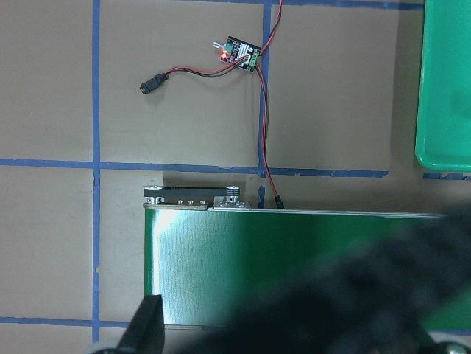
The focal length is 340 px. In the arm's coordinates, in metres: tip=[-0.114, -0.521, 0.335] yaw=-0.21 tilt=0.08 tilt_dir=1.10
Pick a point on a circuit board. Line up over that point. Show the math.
Circuit board: at (236, 48)
Spot straight below the gripper: (245, 215)
Gap right in the picture ≈ -0.006 m
Gap up in the picture ≈ 0.227 m
Picture right, in the arm's axes = (cos(yaw), sin(yaw)) = (cos(-0.21), sin(-0.21)) = (0.978, -0.208)
Picture up, in the arm's axes = (-sin(yaw), cos(yaw)) = (0.208, 0.978)
Move = gap right * picture right + gap up * picture up = -0.006 * (0.978, -0.208) + 0.227 * (0.208, 0.978) = (0.041, 0.223) m
Goal = tip + move = (-0.114, -0.521) + (0.041, 0.223) = (-0.073, -0.298) m
Distance to move = sqrt(0.041^2 + 0.223^2) = 0.227 m
Lined up to begin with (within 0.02 m)? 0.227 >= 0.02, so no
